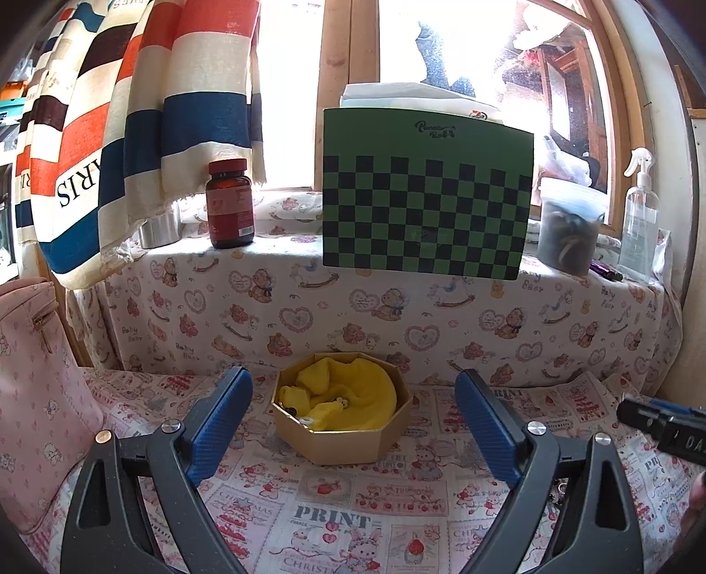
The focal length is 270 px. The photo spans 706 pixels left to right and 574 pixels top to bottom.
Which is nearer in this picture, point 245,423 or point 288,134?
point 245,423

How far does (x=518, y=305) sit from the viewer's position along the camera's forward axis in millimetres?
242

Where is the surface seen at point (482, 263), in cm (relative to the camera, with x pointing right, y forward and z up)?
(11.1, 21.0, 2.6)

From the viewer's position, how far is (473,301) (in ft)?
0.812

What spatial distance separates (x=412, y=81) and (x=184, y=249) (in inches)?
22.32

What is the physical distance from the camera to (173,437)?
5.9cm

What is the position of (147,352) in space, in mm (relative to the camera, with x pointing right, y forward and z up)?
(-337, 347, -94)

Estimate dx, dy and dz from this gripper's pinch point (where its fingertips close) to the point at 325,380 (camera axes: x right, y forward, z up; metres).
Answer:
(-0.025, 0.129, -0.050)

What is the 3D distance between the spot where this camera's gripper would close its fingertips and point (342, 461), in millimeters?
115

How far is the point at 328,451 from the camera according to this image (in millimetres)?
183

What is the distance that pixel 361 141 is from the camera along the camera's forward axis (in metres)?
0.181

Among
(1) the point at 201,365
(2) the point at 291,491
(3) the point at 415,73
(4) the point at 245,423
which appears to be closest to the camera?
(2) the point at 291,491

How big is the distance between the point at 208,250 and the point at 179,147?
0.403ft

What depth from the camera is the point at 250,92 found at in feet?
0.808

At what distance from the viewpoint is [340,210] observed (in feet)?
0.681

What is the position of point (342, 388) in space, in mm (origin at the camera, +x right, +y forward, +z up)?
(-9, 266, -95)

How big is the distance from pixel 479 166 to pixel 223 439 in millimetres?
229

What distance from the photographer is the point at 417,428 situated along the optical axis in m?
0.234

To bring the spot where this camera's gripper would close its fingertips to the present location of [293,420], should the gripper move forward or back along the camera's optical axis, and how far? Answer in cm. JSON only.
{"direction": "forward", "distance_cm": 5.8}

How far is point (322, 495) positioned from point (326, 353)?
0.504ft

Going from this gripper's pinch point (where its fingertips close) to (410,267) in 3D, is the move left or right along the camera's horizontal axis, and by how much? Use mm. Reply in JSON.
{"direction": "right", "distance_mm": 49}

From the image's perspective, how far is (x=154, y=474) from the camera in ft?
0.143

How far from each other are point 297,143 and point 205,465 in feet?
1.414

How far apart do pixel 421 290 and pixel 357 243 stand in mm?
79

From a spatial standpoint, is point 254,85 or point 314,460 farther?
point 254,85

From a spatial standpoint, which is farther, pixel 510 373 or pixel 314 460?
pixel 510 373

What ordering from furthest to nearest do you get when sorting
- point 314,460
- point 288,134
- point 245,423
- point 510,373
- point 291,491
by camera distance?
point 288,134 → point 510,373 → point 245,423 → point 314,460 → point 291,491
